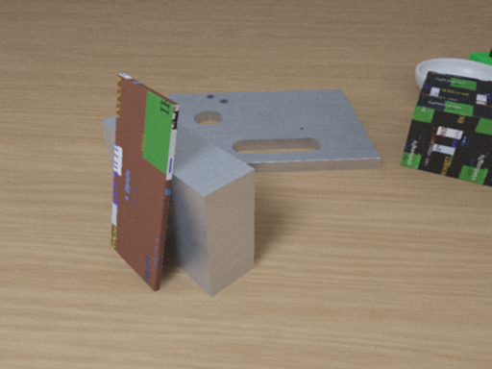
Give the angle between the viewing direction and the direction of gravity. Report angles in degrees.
53°
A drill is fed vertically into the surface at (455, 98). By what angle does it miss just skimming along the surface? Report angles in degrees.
90°
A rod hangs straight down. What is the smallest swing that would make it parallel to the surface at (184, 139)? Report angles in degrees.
90°
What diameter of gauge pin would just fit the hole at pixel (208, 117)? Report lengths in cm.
3 cm
